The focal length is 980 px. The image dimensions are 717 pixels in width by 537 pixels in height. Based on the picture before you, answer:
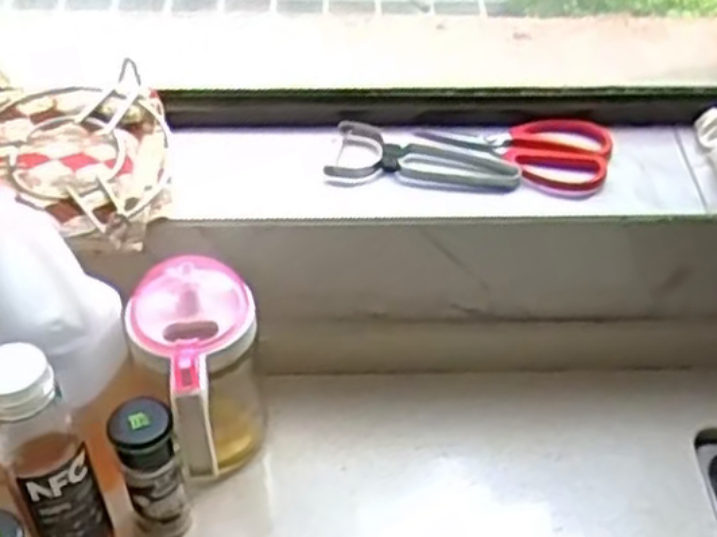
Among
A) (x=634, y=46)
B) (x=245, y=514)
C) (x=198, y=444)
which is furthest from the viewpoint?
(x=634, y=46)

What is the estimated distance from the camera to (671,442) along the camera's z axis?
28.35 inches

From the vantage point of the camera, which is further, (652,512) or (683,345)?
(683,345)

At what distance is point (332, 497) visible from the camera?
685mm

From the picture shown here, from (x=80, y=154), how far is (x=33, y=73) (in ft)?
0.505

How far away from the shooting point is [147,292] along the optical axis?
2.063ft

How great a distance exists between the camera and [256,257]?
716mm

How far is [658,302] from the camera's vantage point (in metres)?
0.756

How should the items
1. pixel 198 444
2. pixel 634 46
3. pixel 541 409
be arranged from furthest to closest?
pixel 634 46, pixel 541 409, pixel 198 444

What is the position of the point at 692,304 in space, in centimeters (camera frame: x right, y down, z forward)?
(25.9, 2.8, 75.5)

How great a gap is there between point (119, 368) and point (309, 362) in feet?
0.552

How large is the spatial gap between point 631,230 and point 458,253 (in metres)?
0.125

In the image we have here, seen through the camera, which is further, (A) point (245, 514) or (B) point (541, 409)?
(B) point (541, 409)

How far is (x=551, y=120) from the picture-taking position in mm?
758

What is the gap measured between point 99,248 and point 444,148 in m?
0.262

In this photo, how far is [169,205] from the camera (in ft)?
2.259

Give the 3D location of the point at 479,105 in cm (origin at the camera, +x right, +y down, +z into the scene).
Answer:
(9.3, -12.6, 75.6)

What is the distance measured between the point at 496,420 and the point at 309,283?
17.6 centimetres

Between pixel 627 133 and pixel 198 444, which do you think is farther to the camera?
pixel 627 133

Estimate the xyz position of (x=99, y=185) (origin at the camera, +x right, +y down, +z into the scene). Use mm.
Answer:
(-179, -58, 676)

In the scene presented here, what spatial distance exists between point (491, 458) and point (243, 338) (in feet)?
0.684

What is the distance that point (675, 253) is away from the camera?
715 mm

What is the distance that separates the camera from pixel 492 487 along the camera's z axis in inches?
27.16
